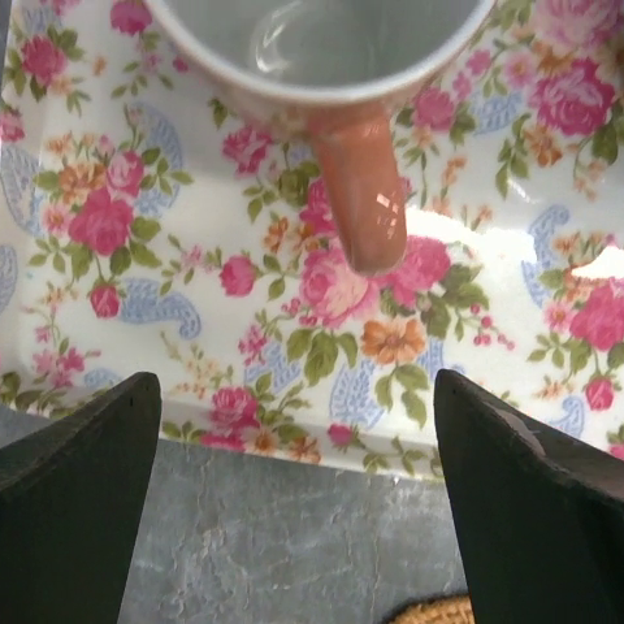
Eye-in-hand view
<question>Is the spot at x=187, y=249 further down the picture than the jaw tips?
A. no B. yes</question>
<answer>A</answer>
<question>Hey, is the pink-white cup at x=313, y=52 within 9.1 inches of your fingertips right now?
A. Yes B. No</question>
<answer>A</answer>
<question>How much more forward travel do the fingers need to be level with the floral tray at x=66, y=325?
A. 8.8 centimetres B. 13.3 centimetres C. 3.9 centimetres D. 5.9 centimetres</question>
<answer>D</answer>
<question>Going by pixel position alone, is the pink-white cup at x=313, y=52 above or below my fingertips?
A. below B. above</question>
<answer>B</answer>
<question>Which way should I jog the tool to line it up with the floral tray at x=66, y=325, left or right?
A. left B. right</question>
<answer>A</answer>
